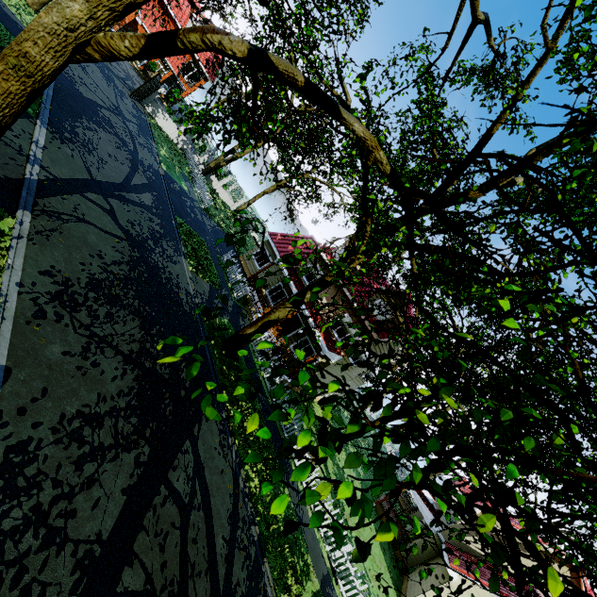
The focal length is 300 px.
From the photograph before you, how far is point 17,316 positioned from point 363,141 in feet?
23.8

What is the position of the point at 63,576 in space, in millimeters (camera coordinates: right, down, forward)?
(-3330, 3938, 4272)

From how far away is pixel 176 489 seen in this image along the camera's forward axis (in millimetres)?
6903

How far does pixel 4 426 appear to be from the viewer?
15.1 ft

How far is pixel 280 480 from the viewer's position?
2.32m

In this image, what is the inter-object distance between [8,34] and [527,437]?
731 inches

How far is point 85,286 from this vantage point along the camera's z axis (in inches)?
305

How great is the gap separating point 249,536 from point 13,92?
10.7 m

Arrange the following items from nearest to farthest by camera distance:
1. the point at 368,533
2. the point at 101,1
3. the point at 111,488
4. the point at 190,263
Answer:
the point at 101,1, the point at 111,488, the point at 190,263, the point at 368,533

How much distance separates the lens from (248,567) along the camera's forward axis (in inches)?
302

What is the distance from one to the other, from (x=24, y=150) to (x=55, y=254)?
3.69 metres

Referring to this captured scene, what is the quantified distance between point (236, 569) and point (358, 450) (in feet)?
79.4

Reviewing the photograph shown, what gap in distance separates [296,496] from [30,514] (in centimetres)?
972

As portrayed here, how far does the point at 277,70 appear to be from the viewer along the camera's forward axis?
4758 mm

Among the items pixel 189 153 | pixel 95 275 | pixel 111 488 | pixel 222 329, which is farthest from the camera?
pixel 189 153

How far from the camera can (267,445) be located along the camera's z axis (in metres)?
12.1

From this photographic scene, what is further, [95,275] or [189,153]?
[189,153]

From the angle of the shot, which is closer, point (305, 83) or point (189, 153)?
point (305, 83)

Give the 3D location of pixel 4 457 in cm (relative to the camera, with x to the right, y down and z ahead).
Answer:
(-430, 232, 440)

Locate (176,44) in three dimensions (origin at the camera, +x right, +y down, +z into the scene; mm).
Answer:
(-1830, -3807, 4516)

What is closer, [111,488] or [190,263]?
[111,488]

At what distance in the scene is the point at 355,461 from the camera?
2015mm

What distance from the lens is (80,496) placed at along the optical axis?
5024 millimetres
